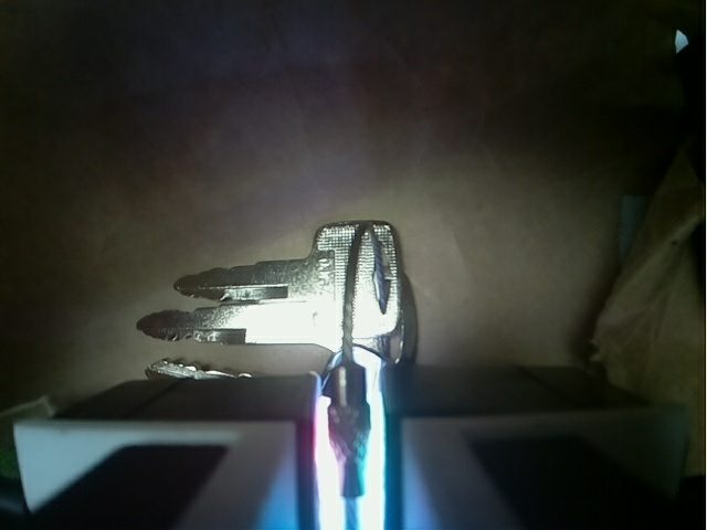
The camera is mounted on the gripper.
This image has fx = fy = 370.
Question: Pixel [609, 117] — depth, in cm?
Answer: About 7.2 centimetres.

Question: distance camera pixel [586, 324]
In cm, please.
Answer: About 7.4 centimetres.

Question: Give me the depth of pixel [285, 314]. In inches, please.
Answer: About 3.1 inches.

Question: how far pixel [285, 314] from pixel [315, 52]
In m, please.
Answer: About 0.052 metres.

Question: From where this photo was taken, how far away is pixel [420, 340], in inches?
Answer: About 3.0 inches.

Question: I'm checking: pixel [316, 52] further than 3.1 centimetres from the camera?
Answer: Yes.

